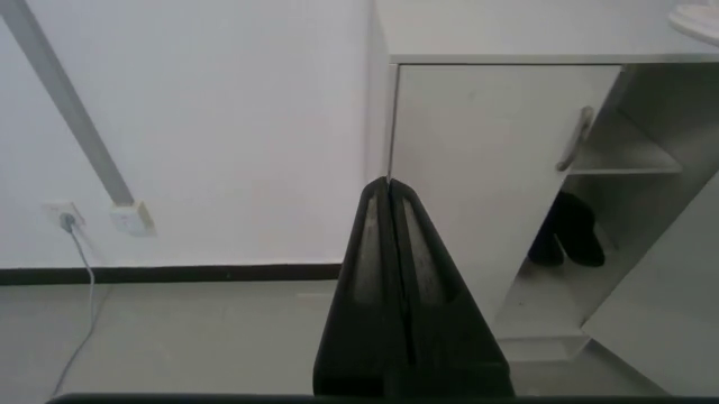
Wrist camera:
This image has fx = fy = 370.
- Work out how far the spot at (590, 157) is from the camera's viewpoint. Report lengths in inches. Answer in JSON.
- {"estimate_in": 21.8}
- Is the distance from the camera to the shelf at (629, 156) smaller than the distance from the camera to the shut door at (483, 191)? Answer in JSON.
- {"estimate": false}
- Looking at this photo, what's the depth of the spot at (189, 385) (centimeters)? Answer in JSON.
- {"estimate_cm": 78.7}
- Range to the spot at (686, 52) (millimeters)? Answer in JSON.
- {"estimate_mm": 357}
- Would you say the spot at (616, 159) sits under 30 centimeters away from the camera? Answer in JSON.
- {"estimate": false}
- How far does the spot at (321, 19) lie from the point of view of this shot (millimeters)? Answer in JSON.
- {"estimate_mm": 564}
